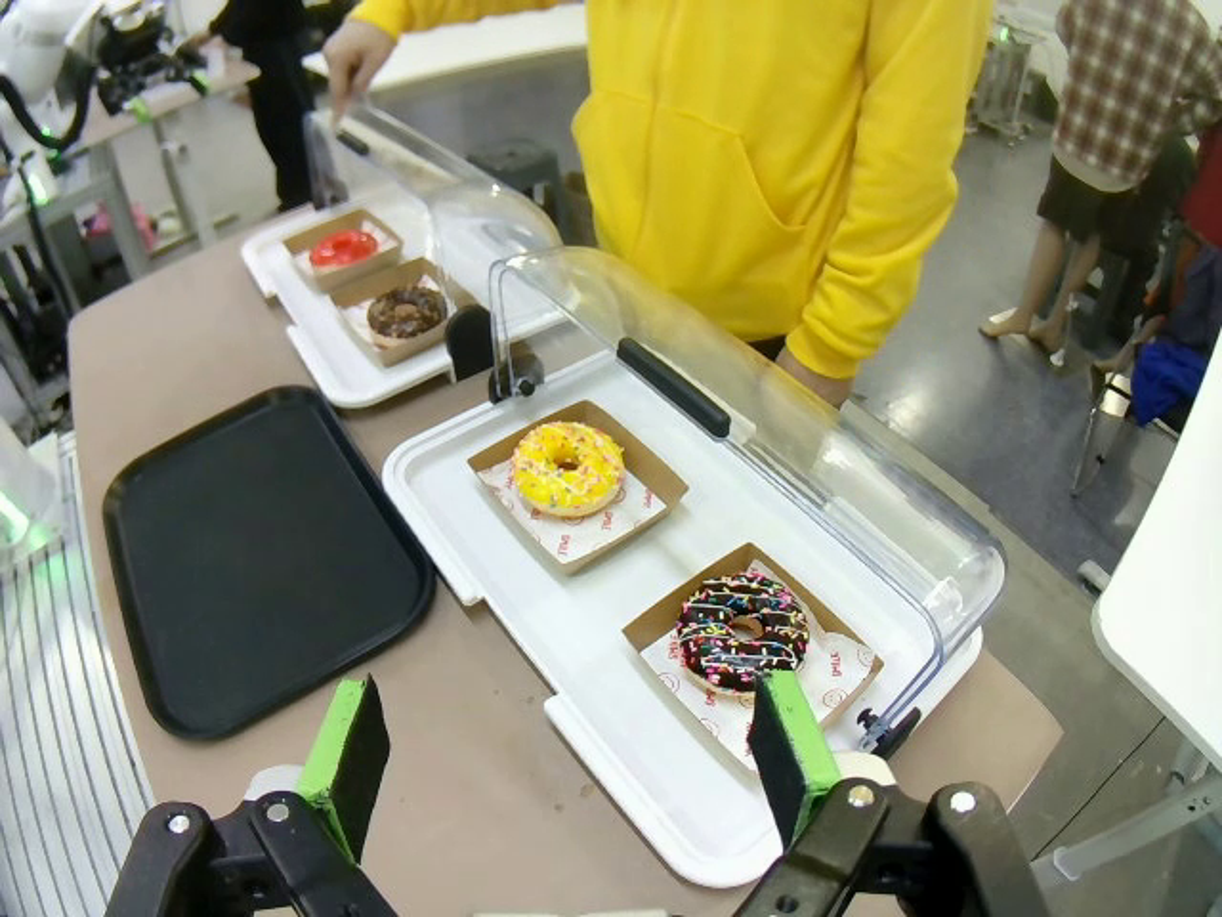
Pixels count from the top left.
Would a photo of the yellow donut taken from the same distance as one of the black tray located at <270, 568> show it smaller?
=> yes
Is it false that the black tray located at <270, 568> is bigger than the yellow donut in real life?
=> no
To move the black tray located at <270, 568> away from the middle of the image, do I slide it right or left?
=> left
